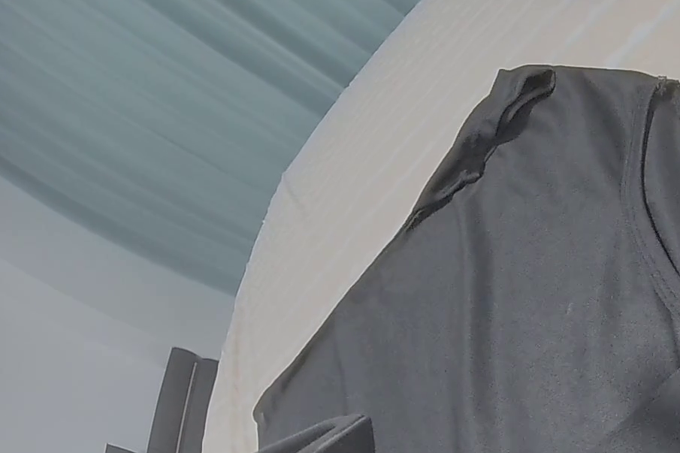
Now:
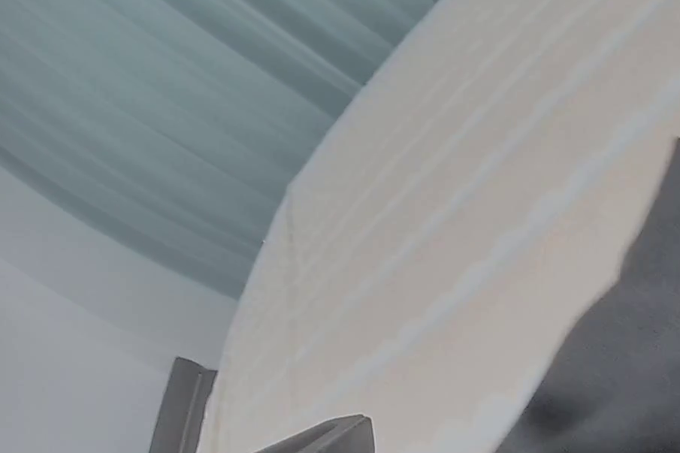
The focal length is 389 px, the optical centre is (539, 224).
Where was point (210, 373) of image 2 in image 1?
[207, 361]
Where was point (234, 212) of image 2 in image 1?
[229, 209]
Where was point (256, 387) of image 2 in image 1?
[283, 292]
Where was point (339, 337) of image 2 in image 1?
[356, 215]
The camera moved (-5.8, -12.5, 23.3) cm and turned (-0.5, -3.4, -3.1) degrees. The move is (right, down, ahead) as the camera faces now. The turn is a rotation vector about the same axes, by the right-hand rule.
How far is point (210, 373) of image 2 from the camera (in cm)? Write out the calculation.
Same point in image 1: (207, 361)
Lens distortion: too large to triangulate
Depth: about 157.2 cm
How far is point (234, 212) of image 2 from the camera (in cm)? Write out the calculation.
Same point in image 1: (229, 209)
Lens distortion: too large to triangulate
Depth: about 154.6 cm
